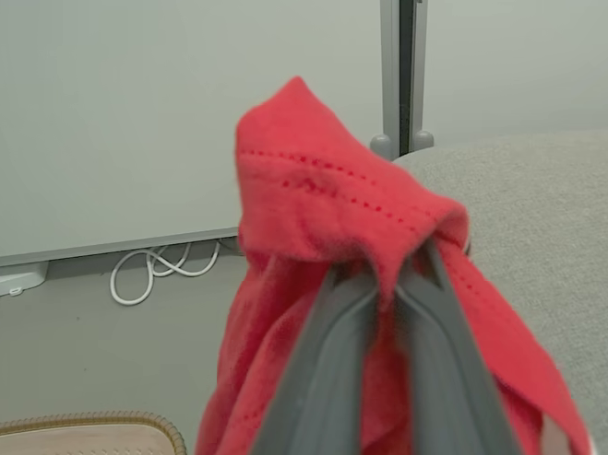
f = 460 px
Kindly provide the distance between the surface at (228,0) and the surface at (13,201). Answer in centimeters.
51.1 cm
Which object has the greater depth, the surface at (41,280) or the surface at (119,359)?
The surface at (41,280)
In terms of distance from the camera, does the surface at (607,329) exceed the surface at (13,201)? Reply YES or NO.
NO
Camera-to-surface at (228,0) range, in centimeters?
67.2 cm
How distant is the surface at (607,329) from the surface at (119,359), in centimeters?
72.7 cm
What's the distance to the surface at (210,152) from the camera position, in centimeters?
81.5 cm
